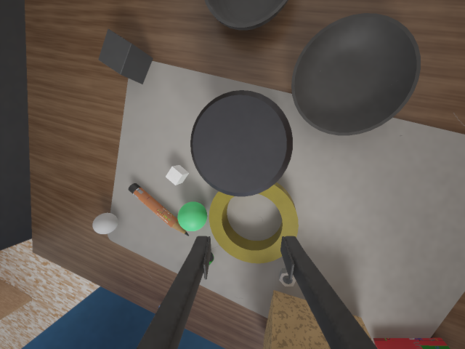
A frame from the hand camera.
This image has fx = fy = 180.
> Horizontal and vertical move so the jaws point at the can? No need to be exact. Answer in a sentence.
The alignment correction needed for the can in the end effector's frame is 0 cm left and 8 cm up.
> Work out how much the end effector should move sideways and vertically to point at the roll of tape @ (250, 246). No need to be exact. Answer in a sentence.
To point right at the roll of tape, I need to shift 1 cm right and 7 cm down.
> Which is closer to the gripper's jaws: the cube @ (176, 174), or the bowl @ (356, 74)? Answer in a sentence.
Of the bowl @ (356, 74) and the cube @ (176, 174), the fingertips are closer to the cube.
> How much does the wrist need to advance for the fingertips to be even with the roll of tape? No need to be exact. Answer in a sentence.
The approach-axis offset between the TCP and the roll of tape is 7 cm.
